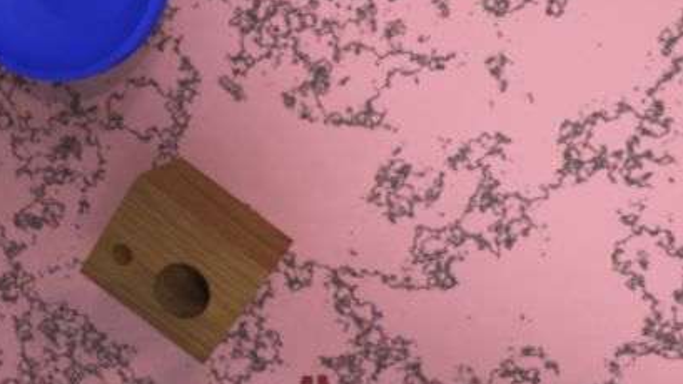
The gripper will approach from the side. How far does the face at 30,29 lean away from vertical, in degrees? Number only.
56
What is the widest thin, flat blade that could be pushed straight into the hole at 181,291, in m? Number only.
0.030
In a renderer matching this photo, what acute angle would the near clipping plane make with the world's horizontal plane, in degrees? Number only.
17
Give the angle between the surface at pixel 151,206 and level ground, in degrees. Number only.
0
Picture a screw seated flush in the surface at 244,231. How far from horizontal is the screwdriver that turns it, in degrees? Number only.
0
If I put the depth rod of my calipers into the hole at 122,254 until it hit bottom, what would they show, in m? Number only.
0.011
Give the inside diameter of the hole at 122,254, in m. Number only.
0.011
